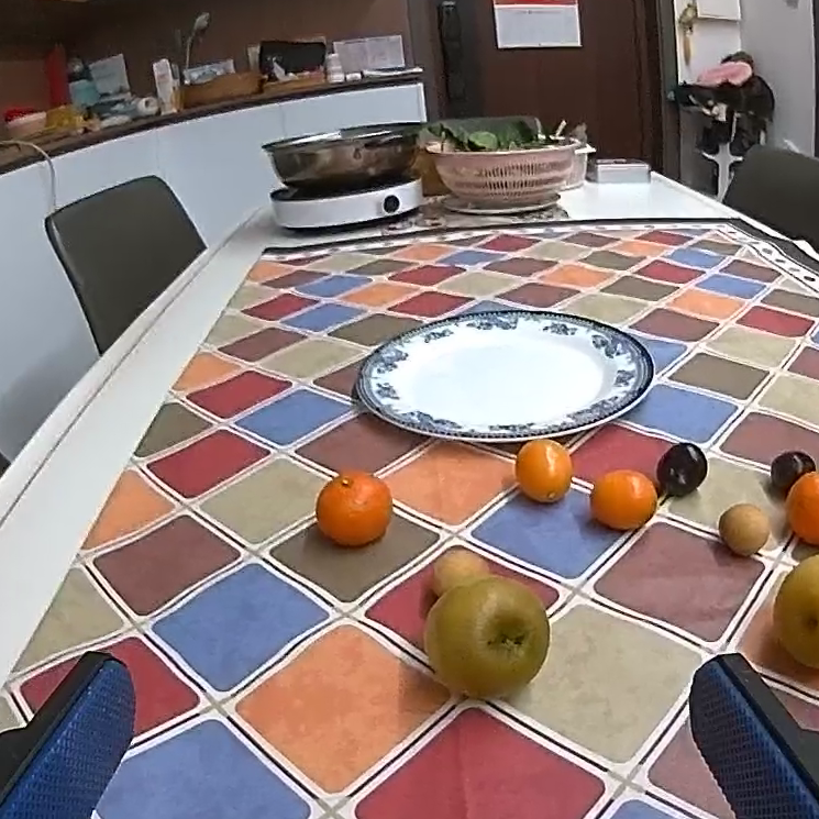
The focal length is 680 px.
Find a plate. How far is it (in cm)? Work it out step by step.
Pixel: (477, 377)
Edges: (358, 376), (653, 376)
Apparent size = 653 - 358 = 295 px
Physical size: about 21.8 cm
Distance from the camera = focal length * physical size / apparent size = 680 * 21.8 / 295 = 50.3 cm
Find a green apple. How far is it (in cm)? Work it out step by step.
Pixel: (489, 624)
Edges: (427, 653), (547, 623)
Apparent size = sqrt((547 - 427)^2 + (653 - 623)^2) = 124 px
Physical size: about 4.8 cm
Distance from the camera = focal length * physical size / apparent size = 680 * 4.8 / 124 = 26.3 cm
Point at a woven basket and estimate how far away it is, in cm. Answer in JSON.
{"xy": [484, 178], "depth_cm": 94.7}
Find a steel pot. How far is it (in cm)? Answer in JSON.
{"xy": [362, 153], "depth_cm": 93.1}
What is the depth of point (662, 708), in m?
0.248
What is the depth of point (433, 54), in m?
2.134
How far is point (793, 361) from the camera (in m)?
0.495
